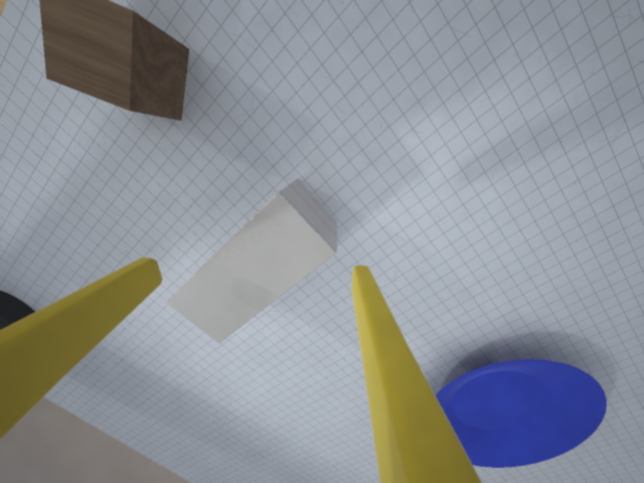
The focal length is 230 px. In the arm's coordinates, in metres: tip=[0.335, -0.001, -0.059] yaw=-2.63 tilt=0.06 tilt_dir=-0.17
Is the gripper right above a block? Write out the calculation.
Block: at (259, 263)
Going straight down, the gripper lands at: (264, 260)
Error right in the picture ≈ -0.003 m
Error up in the picture ≈ -0.002 m
Picture right, in the arm's axes = (cos(yaw), sin(yaw)) = (cos(-2.63), sin(-2.63)) = (-0.872, -0.490)
Picture up, in the arm's axes = (-sin(yaw), cos(yaw)) = (0.490, -0.872)
Move = error right × picture right + error up × picture up = -0.003 × (-0.872, -0.490) + (-0.002) × (0.490, -0.872) = (0.002, 0.003) m
Target = tip + move = (0.335, -0.001) + (0.002, 0.003) = (0.337, 0.002) m
Length of the move = √(0.002² + 0.003²) = 0.004 m
Lined up (within 0.02 m)? 0.004 < 0.02, so yes
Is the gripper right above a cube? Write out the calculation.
Cube: at (114, 56)
Going straight down, the gripper lands at: (264, 260)
Error right in the picture ≈ -0.068 m
Error up in the picture ≈ 0.092 m
Picture right, in the arm's axes = (cos(yaw), sin(yaw)) = (cos(-2.63), sin(-2.63)) = (-0.872, -0.490)
Picture up, in the arm's axes = (-sin(yaw), cos(yaw)) = (0.490, -0.872)
Move = error right × picture right + error up × picture up = -0.068 × (-0.872, -0.490) + 0.092 × (0.490, -0.872) = (0.104, -0.047) m
Target = tip + move = (0.335, -0.001) + (0.104, -0.047) = (0.439, -0.048) m
Length of the move = √(0.104² + (-0.047)²) = 0.114 m
Lined up (within 0.02 m)? 0.114 ≥ 0.02, so no
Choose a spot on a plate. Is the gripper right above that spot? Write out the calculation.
Plate: at (522, 411)
Going straight down, the gripper lands at: (264, 260)
Error right in the picture ≈ 0.228 m
Error up in the picture ≈ -0.176 m
Picture right, in the arm's axes = (cos(yaw), sin(yaw)) = (cos(-2.63), sin(-2.63)) = (-0.872, -0.490)
Picture up, in the arm's axes = (-sin(yaw), cos(yaw)) = (0.490, -0.872)
Move = error right × picture right + error up × picture up = 0.228 × (-0.872, -0.490) + (-0.176) × (0.490, -0.872) = (-0.285, 0.042) m
Target = tip + move = (0.335, -0.001) + (-0.285, 0.042) = (0.050, 0.041) m
Length of the move = √((-0.285)² + 0.042²) = 0.288 m
Lined up (within 0.02 m)? 0.288 ≥ 0.02, so no
